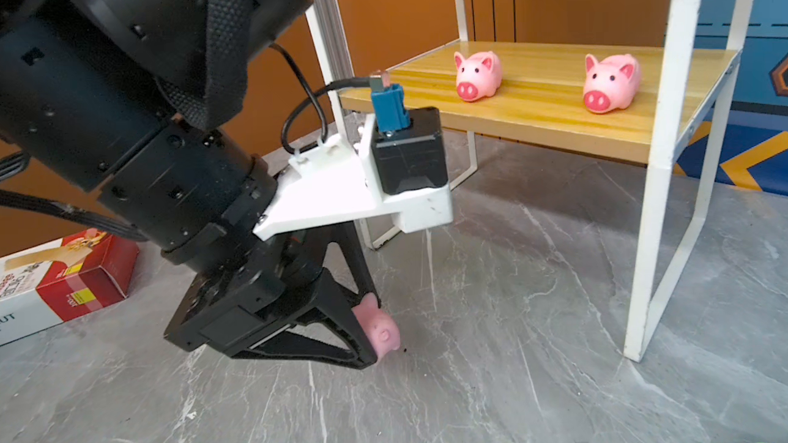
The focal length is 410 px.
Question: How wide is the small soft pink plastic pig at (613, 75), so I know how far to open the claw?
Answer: 3.3 cm

